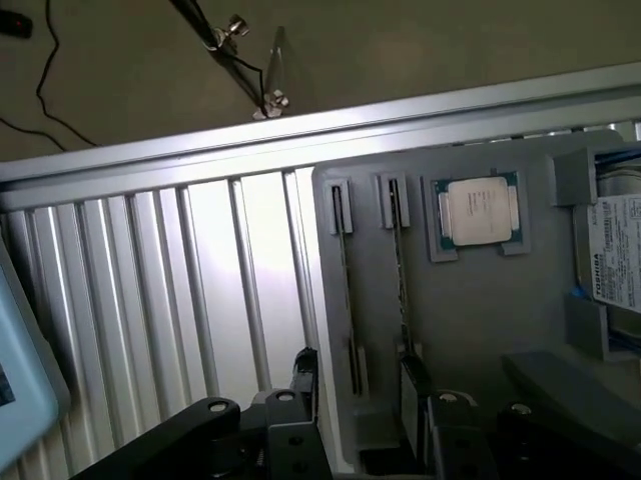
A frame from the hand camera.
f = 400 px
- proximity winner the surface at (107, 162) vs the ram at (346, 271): the ram at (346, 271)
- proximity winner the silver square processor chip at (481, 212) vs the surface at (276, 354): the silver square processor chip at (481, 212)
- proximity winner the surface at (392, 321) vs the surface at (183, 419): the surface at (183, 419)
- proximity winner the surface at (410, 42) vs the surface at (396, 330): the surface at (396, 330)
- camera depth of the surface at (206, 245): 28.6 centimeters
